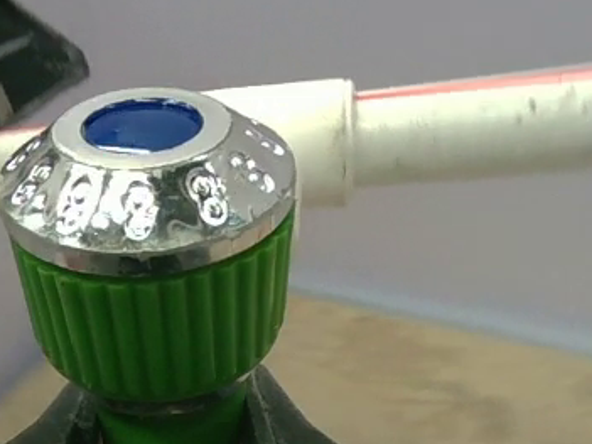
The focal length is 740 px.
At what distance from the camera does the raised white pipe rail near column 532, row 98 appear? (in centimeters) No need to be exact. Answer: Around 19 cm.
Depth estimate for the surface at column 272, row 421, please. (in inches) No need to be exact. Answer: Around 4 in.
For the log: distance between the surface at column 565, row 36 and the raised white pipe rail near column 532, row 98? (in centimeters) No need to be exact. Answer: Around 42 cm.
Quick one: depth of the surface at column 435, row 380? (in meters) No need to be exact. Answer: Around 0.66 m.
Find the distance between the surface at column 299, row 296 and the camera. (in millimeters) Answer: Around 788 mm.
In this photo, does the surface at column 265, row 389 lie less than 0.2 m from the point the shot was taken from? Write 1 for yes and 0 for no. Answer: 1
